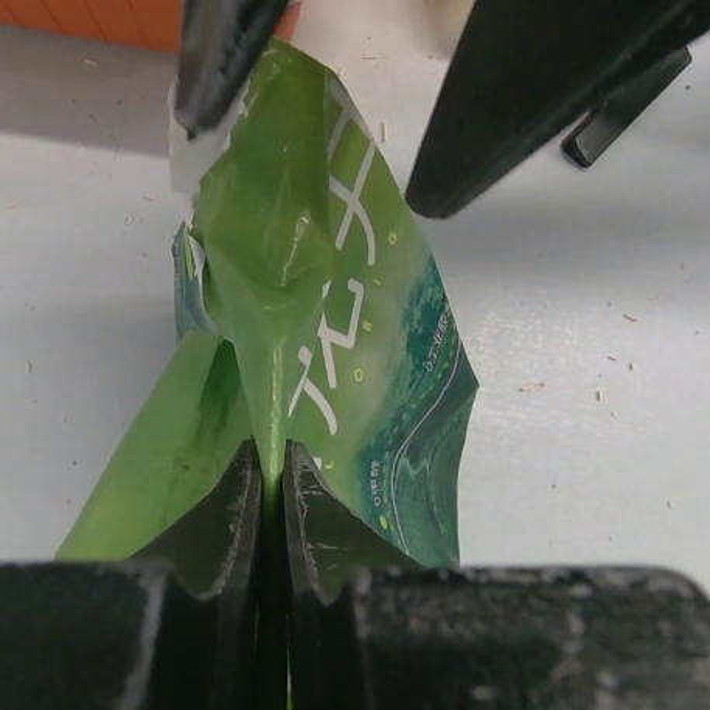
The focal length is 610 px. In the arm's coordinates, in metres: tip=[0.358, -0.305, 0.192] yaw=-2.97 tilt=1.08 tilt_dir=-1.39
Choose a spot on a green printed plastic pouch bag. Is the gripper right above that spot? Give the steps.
Green printed plastic pouch bag: pixel (320, 341)
Going straight down, the gripper lands at: (271, 449)
Offset right in the image ≈ 0.013 m
Offset up in the image ≈ 0.029 m
Image right, in the arm's axes = (cos(yaw), sin(yaw)) = (cos(-2.97), sin(-2.97)) = (-0.985, -0.171)
Image up, in the arm's axes = (-sin(yaw), cos(yaw)) = (0.171, -0.985)
Move = offset right × image right + offset up × image up = 0.013 × (-0.985, -0.171) + 0.029 × (0.171, -0.985) = (-0.008, -0.031) m
Goal = tip + move = (0.358, -0.305) + (-0.008, -0.031) = (0.350, -0.336) m
Length of the move = √((-0.008)² + (-0.031)²) = 0.032 m
Lined up (within 0.02 m)? 0.032 ≥ 0.02, so no
